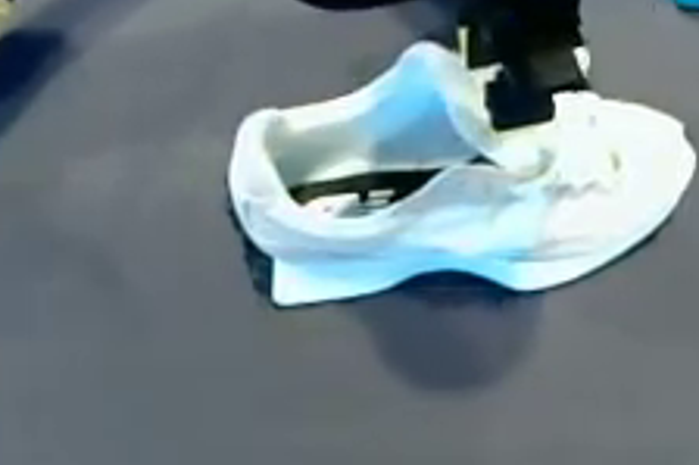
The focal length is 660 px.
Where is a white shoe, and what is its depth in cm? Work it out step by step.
Location: (372, 188)
Edges: (454, 55), (468, 273)
Span in the image = √((468 - 454)² + (273 - 55)²) = 218 px
True span ≈ 12.5 cm
Distance from the camera = focal length · true span / span in the image = 660 · 12.5 / 218 = 37.8 cm
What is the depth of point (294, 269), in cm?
38.5
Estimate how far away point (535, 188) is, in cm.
34.5
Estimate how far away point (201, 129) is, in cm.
45.5
